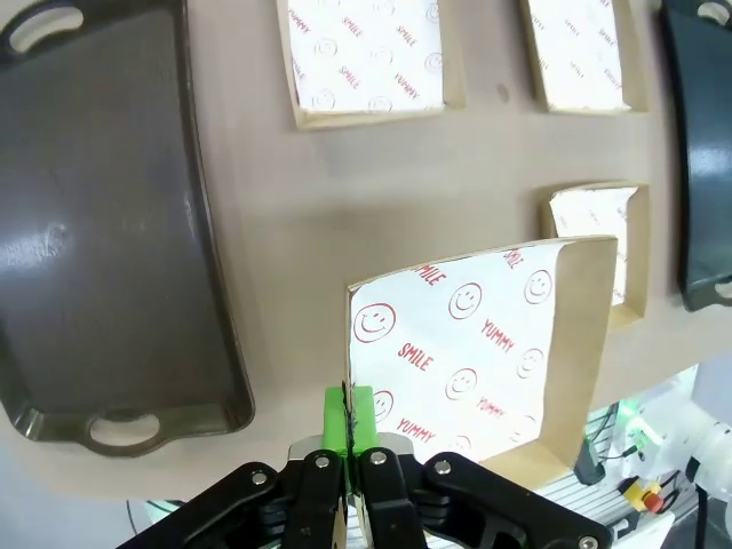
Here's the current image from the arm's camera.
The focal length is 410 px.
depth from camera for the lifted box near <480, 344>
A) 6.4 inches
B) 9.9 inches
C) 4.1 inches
A
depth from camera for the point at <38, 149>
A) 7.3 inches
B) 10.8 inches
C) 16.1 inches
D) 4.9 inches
B
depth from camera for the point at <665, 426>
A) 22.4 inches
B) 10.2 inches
A
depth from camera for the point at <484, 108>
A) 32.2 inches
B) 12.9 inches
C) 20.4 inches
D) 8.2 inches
B
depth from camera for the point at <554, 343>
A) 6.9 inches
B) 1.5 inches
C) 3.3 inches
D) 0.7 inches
A
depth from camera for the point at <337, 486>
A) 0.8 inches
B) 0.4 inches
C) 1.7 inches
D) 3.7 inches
D
